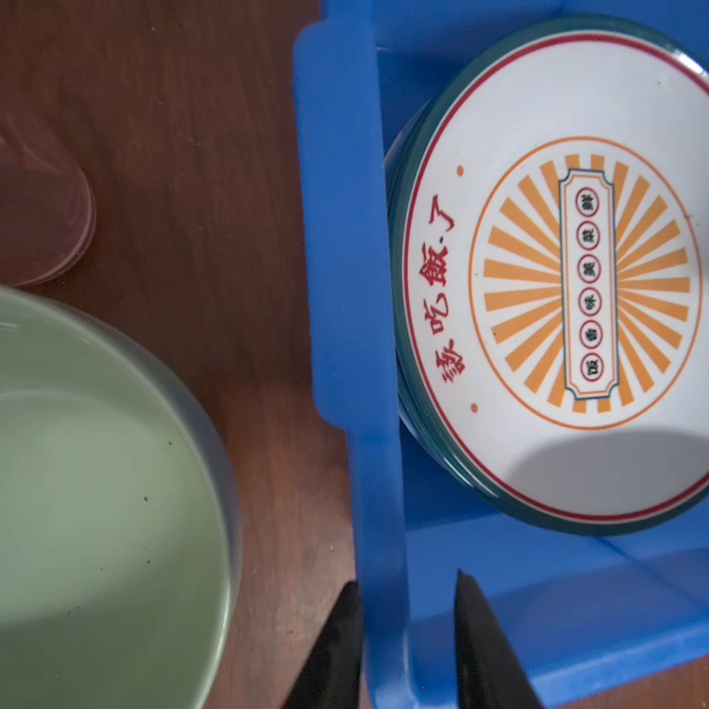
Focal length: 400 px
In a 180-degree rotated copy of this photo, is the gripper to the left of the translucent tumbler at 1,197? yes
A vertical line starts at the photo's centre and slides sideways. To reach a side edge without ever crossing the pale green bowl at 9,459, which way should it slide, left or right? right
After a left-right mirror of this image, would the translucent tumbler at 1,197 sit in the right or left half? right
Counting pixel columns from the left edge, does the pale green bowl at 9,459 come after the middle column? no
